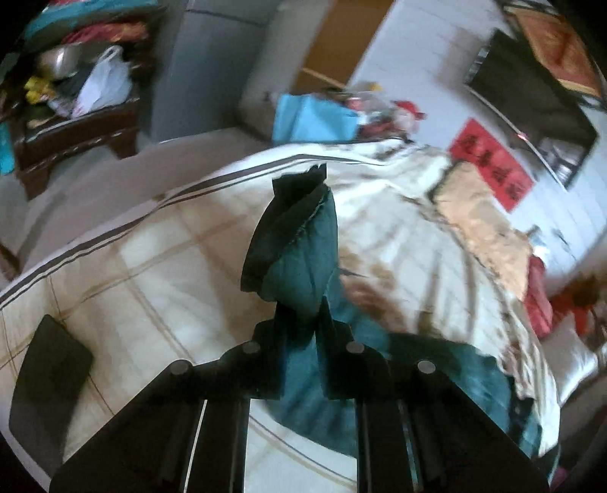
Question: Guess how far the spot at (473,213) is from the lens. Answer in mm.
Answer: 753mm

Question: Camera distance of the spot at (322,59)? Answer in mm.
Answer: 1036mm

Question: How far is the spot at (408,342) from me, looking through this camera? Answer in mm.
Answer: 222mm

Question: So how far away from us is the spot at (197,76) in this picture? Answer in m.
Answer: 0.868m

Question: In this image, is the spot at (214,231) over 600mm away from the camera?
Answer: Nope

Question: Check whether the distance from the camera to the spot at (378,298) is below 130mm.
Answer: Nope

